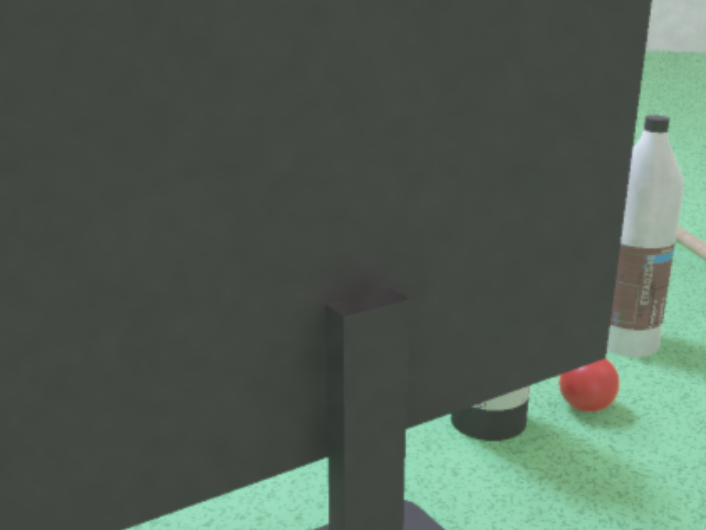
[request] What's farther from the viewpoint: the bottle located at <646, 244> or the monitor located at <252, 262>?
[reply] The bottle.
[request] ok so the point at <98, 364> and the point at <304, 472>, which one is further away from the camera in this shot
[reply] The point at <304, 472>.
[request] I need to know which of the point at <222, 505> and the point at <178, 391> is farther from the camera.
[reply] The point at <222, 505>.
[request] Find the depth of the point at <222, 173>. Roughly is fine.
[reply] ~545 mm.
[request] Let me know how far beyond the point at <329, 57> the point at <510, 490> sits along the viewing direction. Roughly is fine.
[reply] ~309 mm.
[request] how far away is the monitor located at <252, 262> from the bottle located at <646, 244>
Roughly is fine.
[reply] ~666 mm.
